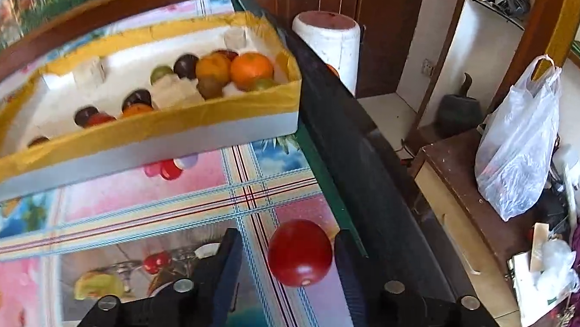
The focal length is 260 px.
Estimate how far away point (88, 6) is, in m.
0.70
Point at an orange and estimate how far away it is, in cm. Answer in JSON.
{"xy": [250, 66], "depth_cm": 20.1}
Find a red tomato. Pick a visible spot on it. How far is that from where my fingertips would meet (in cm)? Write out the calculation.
Where the fingertips would meet: pixel (288, 239), depth ≈ 12.9 cm
Red tomato: pixel (301, 253), depth ≈ 10.9 cm
Forward = object depth - fingertip depth = 10.9 - 12.9 = -2.0 cm
Right of the fingertips ≈ 0.5 cm
Down from the fingertips ≈ 0.1 cm
Distance = sqrt(forward^2 + right^2 + down^2) = sqrt((-2.0)^2 + 0.5^2 + 0.1^2) = 2.1 cm
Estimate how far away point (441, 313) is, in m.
0.06
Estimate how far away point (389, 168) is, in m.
0.17
